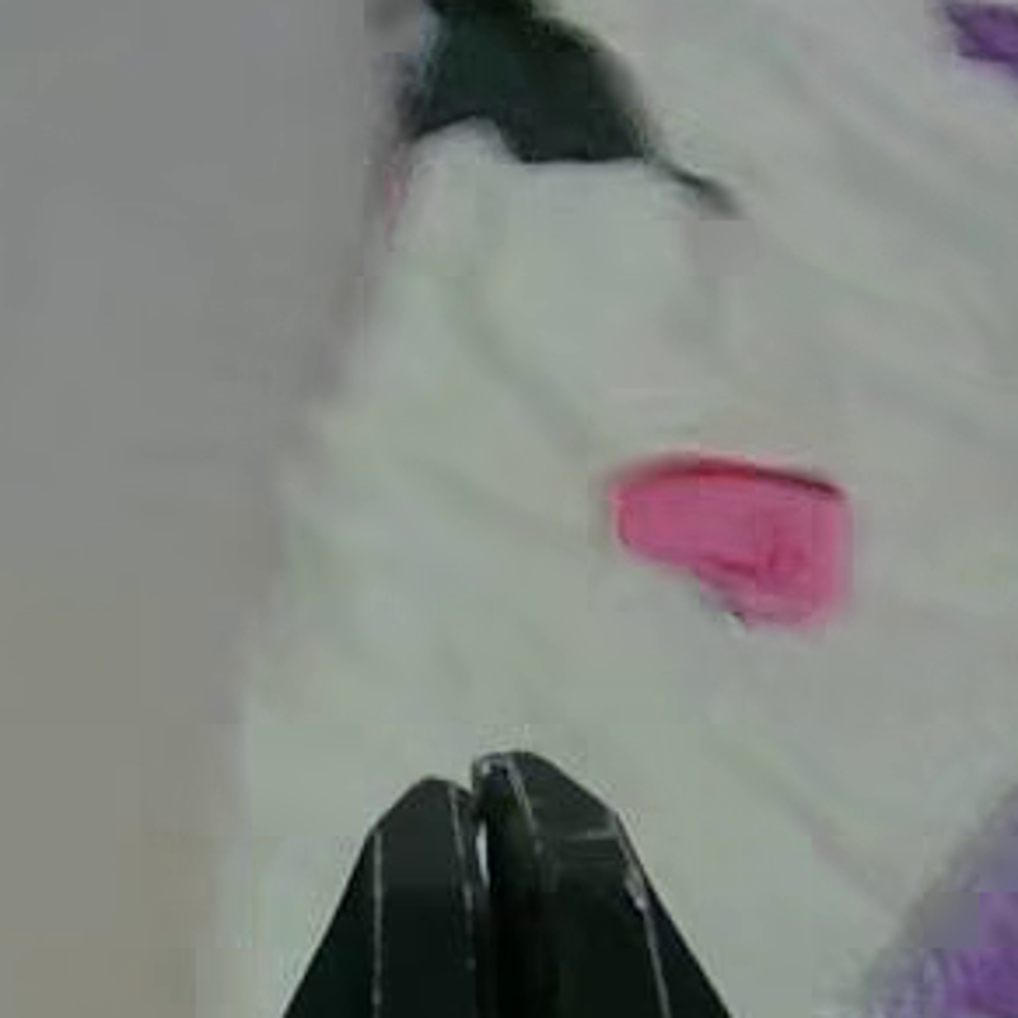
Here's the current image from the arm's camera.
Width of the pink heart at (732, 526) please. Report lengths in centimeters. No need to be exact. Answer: Probably around 7 cm.
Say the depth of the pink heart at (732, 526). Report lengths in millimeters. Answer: It's 396 mm away.
